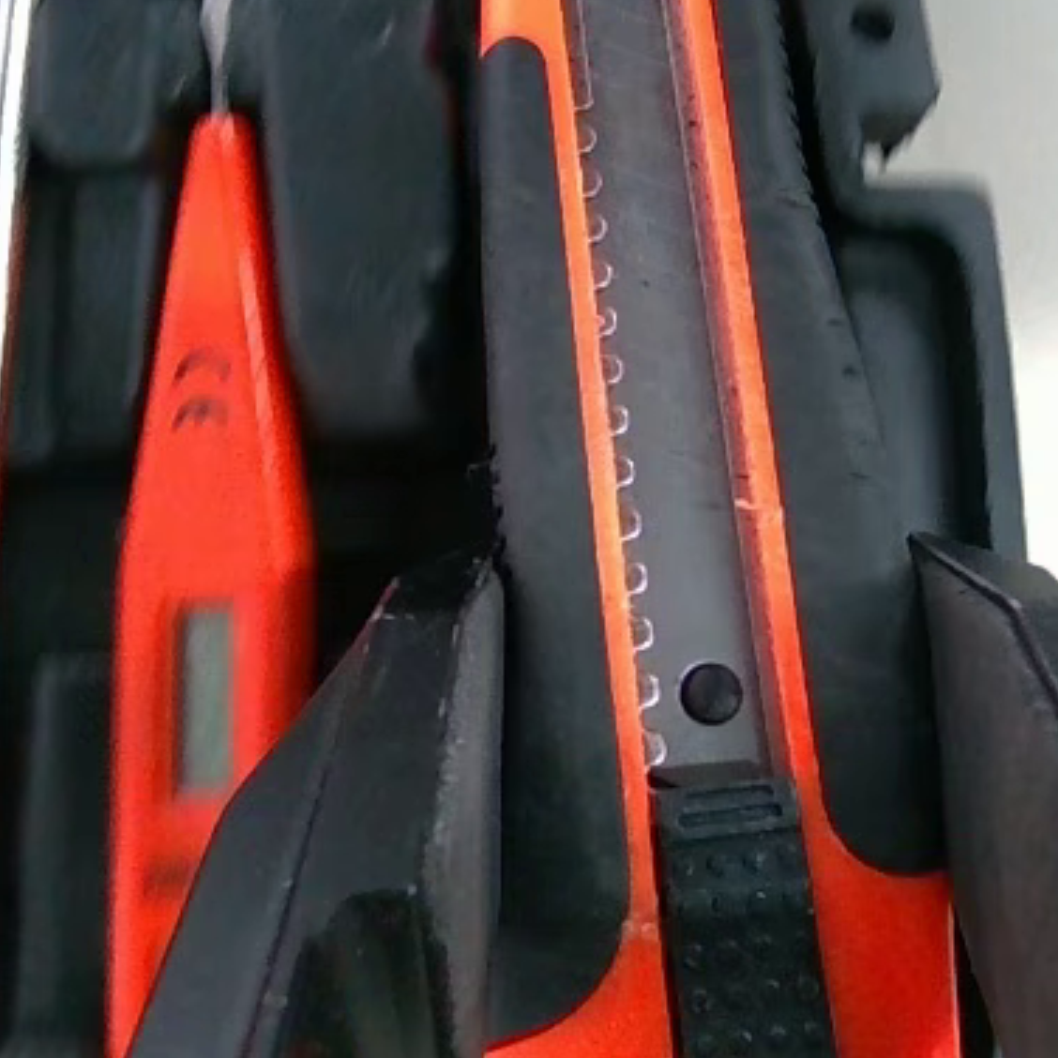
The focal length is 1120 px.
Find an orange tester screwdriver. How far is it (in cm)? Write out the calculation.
Location: (218, 544)
Edge pixels: (127, 523), (310, 528)
Span in the image = sqrt((310 - 127)**2 + (528 - 523)**2) = 183 px
Physical span ~ 1.6 cm
Depth = focal length * physical span / span in the image = 1120 * 1.6 / 183 = 9.8 cm
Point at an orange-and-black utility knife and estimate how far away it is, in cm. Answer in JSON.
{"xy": [775, 980], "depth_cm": 7.7}
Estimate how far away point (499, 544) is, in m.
0.09
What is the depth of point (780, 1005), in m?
0.08
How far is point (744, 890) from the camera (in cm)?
7.9
